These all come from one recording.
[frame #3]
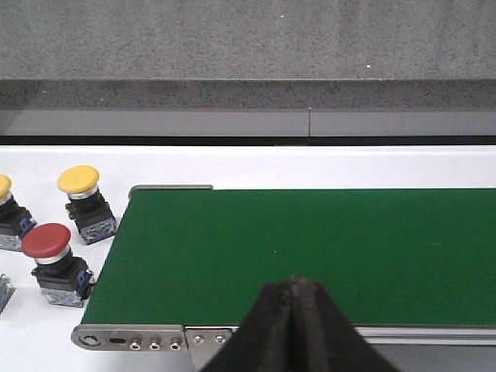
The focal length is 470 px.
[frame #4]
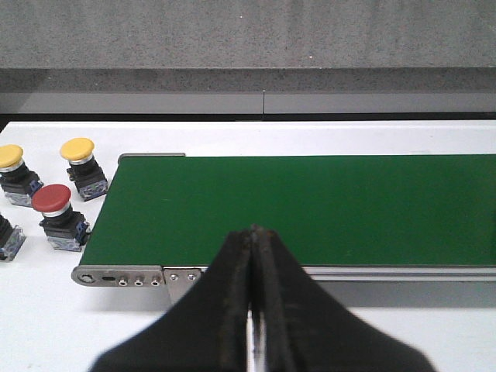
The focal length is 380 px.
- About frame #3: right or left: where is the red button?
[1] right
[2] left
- 2
